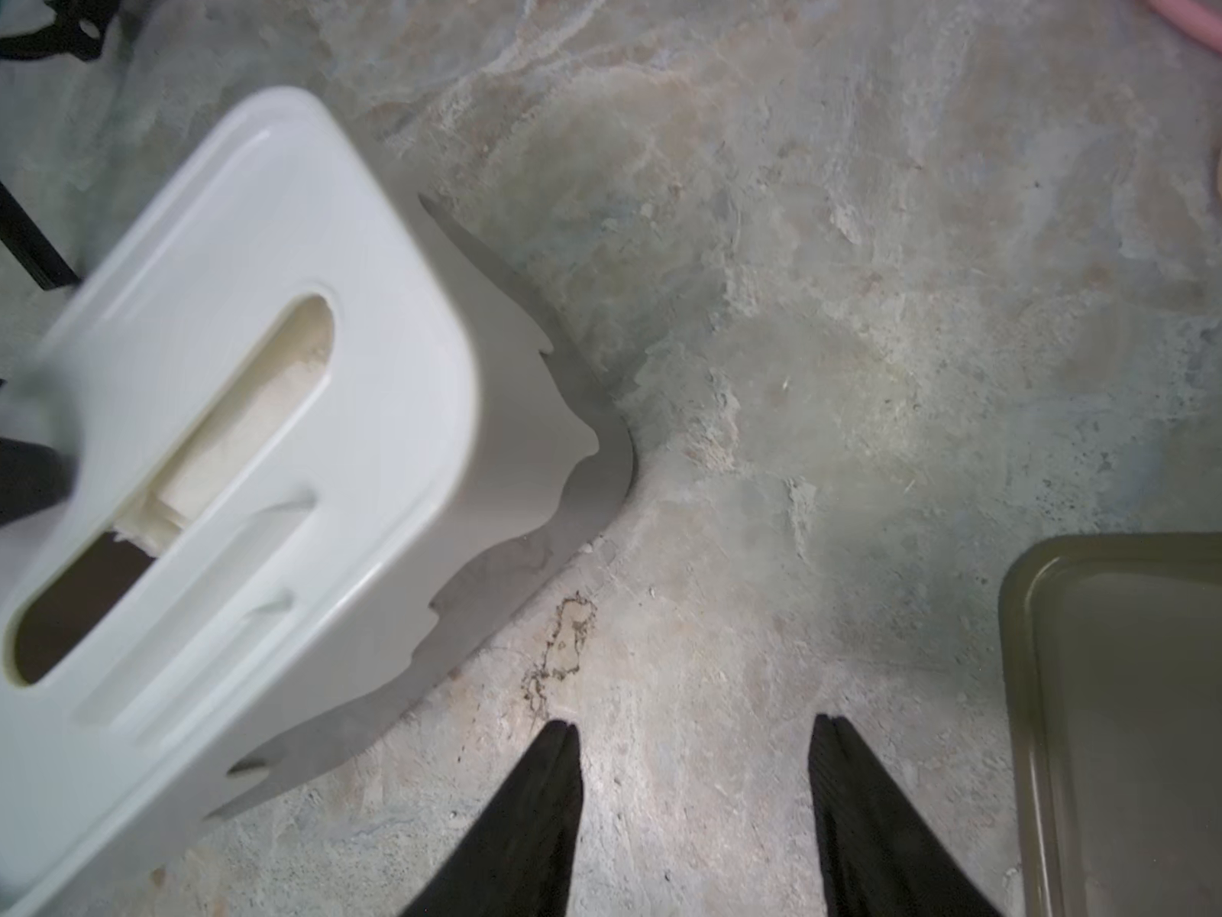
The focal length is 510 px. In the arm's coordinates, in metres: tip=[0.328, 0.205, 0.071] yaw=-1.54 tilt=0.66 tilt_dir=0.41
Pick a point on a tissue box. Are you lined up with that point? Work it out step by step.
Tissue box: at (384, 444)
Going straight down, the gripper lands at: (749, 659)
Error right in the picture ≈ -0.058 m
Error up in the picture ≈ 0.052 m
Picture right, in the arm's axes = (cos(yaw), sin(yaw)) = (cos(-1.54), sin(-1.54)) = (0.031, -1.000)
Picture up, in the arm's axes = (-sin(yaw), cos(yaw)) = (1.000, 0.031)
Move = error right * picture right + error up * picture up = -0.058 * (0.031, -1.000) + 0.052 * (1.000, 0.031) = (0.050, 0.060) m
New position = tip + move = (0.328, 0.205) + (0.050, 0.060) = (0.378, 0.265) m
Length of the move = sqrt(0.050^2 + 0.060^2) = 0.078 m
Lined up (within 0.02 m)? 0.078 >= 0.02, so no
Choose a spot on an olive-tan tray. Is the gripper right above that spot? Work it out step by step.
Olive-tan tray: at (1211, 714)
Going straight down, the gripper lands at: (749, 659)
Error right in the picture ≈ 0.112 m
Error up in the picture ≈ -0.002 m
Picture right, in the arm's axes = (cos(yaw), sin(yaw)) = (cos(-1.54), sin(-1.54)) = (0.031, -1.000)
Picture up, in the arm's axes = (-sin(yaw), cos(yaw)) = (1.000, 0.031)
Move = error right * picture right + error up * picture up = 0.112 * (0.031, -1.000) + (-0.002) * (1.000, 0.031) = (0.001, -0.112) m
New position = tip + move = (0.328, 0.205) + (0.001, -0.112) = (0.329, 0.093) m
Length of the move = sqrt(0.001^2 + (-0.112)^2) = 0.112 m
Lined up (within 0.02 m)? 0.112 >= 0.02, so no
